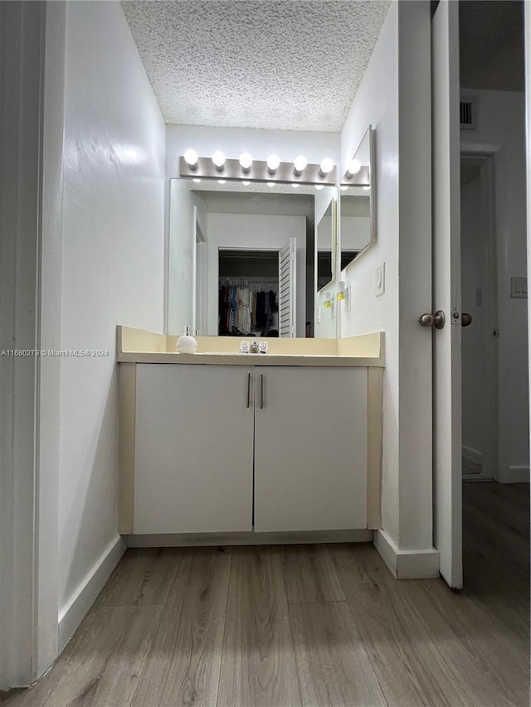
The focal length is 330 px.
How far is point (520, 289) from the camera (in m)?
2.096
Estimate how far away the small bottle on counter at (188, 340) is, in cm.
153.9
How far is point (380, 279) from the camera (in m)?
1.354
